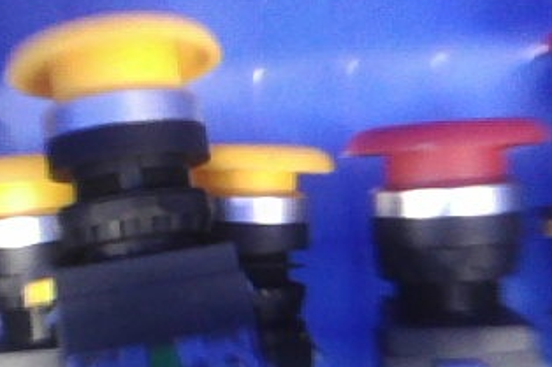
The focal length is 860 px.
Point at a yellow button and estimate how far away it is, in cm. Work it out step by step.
Position in the image: (113, 51)
Edges: (9, 67), (217, 41)
Apparent span = sqrt((217 - 9)^2 + (67 - 41)^2) = 210 px
Real span ≈ 3.6 cm
Distance from the camera = focal length * real span / apparent span = 860 * 3.6 / 210 = 14.7 cm
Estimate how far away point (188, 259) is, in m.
0.14
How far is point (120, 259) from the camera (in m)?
0.14
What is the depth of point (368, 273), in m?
0.19
